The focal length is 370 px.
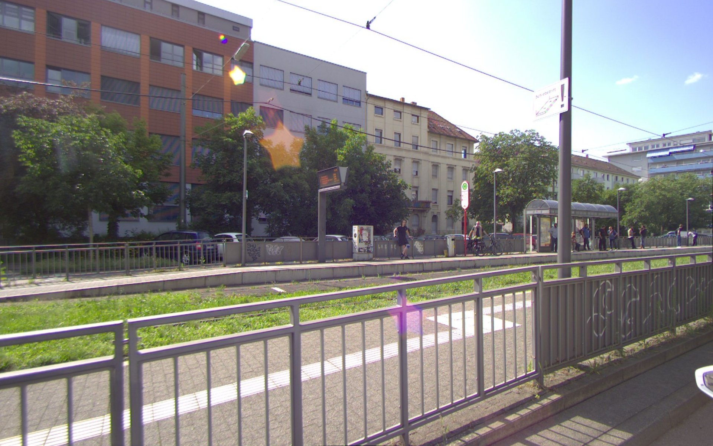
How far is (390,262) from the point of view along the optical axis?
13502 mm

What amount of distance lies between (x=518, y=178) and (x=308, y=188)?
25.5 m

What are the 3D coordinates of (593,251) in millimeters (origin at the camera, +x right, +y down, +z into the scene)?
(13947, 1456, 21808)

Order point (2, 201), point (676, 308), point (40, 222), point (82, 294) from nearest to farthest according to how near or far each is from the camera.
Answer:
point (676, 308)
point (82, 294)
point (2, 201)
point (40, 222)

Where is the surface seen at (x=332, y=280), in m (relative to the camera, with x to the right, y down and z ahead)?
(-0.79, 1.55, 10.70)

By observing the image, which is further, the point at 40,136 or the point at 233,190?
the point at 233,190

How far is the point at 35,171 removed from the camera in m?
15.3

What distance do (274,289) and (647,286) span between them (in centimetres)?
716

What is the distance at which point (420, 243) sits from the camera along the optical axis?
58.0 feet

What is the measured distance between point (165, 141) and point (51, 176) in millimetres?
20177

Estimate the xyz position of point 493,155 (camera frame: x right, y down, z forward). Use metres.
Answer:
(15.69, -7.88, 42.77)

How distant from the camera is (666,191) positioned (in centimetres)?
5956

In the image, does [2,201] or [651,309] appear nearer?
[651,309]

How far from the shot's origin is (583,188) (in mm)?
42343

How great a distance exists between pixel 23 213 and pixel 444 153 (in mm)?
47108

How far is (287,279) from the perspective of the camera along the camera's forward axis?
11.2 meters

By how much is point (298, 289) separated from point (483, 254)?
419 inches

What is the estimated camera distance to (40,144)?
1547 cm

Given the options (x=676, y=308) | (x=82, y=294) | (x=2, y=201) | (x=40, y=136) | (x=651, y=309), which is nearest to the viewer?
(x=651, y=309)

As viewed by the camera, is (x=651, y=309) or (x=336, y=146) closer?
(x=651, y=309)

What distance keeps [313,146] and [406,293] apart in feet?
74.1

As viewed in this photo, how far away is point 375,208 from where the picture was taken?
2967 centimetres

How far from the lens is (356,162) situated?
93.2 ft
